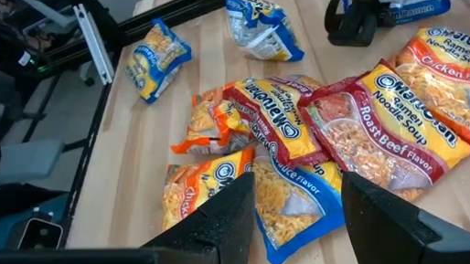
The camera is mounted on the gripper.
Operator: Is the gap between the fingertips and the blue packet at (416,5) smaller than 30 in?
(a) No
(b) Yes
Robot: (b)
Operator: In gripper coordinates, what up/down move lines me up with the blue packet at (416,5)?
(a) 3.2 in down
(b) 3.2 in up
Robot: (b)
